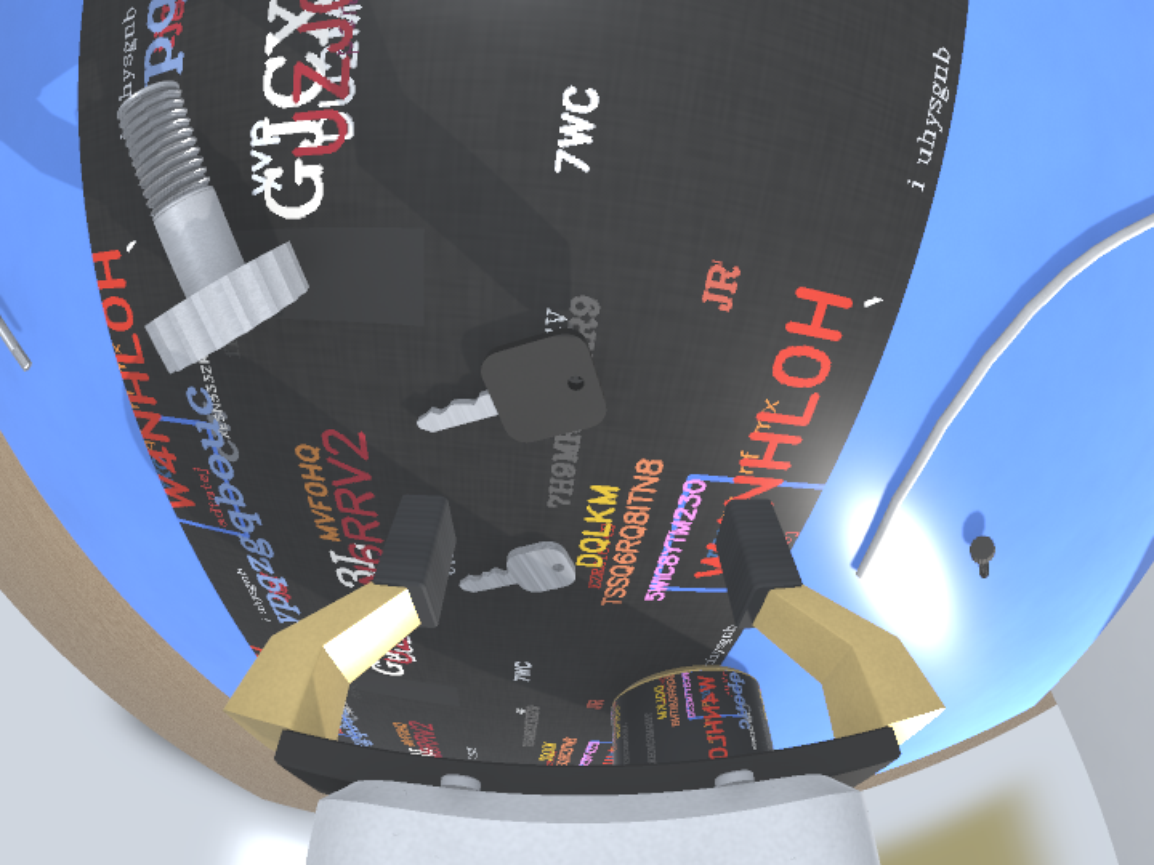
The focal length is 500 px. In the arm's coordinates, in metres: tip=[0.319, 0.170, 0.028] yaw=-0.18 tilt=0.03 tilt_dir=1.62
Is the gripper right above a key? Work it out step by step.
Key: pixel (532, 390)
Spot straight below the gripper: (586, 440)
Gap right in the image ~ -0.013 m
Gap up in the image ~ 0.018 m
Image right, in the arm's axes = (cos(yaw), sin(yaw)) = (cos(-0.18), sin(-0.18)) = (0.984, -0.179)
Image up, in the arm's axes = (-sin(yaw), cos(yaw)) = (0.179, 0.984)
Move = gap right * image right + gap up * image up = -0.013 * (0.984, -0.179) + 0.018 * (0.179, 0.984) = (-0.010, 0.020) m
Target = tip + move = (0.319, 0.170) + (-0.010, 0.020) = (0.309, 0.190) m
Length of the move = sqrt((-0.010)**2 + 0.020**2) = 0.022 m
Lined up (within 0.02 m)? 0.022 >= 0.02, so no
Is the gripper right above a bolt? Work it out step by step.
Bolt: pixel (197, 237)
Spot straight below the gripper: (586, 440)
Gap right in the image ~ -0.081 m
Gap up in the image ~ 0.066 m
Image right, in the arm's axes = (cos(yaw), sin(yaw)) = (cos(-0.18), sin(-0.18)) = (0.984, -0.179)
Image up, in the arm's axes = (-sin(yaw), cos(yaw)) = (0.179, 0.984)
Move = gap right * image right + gap up * image up = -0.081 * (0.984, -0.179) + 0.066 * (0.179, 0.984) = (-0.068, 0.079) m
Target = tip + move = (0.319, 0.170) + (-0.068, 0.079) = (0.251, 0.249) m
Length of the move = sqrt((-0.068)**2 + 0.079**2) = 0.104 m
Lined up (within 0.02 m)? 0.104 >= 0.02, so no
